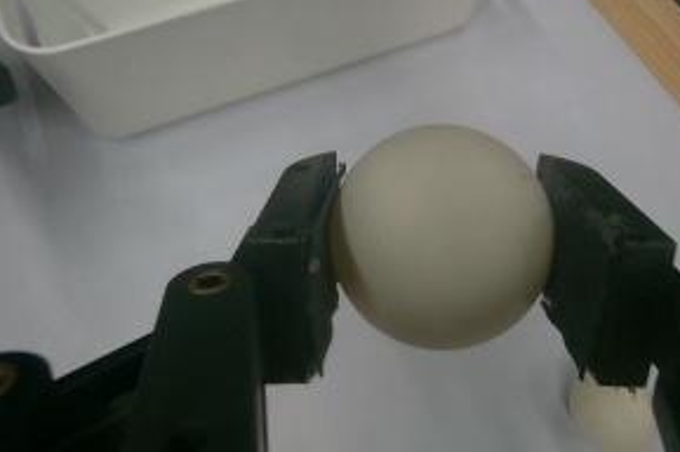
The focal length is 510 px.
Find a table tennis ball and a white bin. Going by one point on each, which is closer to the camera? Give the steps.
Table tennis ball: pixel (443, 213), depth ≈ 8.3 cm
White bin: pixel (215, 22), depth ≈ 25.2 cm
Depths: 8.3 < 25.2
Closer: table tennis ball
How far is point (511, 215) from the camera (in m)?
0.085
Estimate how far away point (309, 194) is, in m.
0.088
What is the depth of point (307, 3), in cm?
27.2
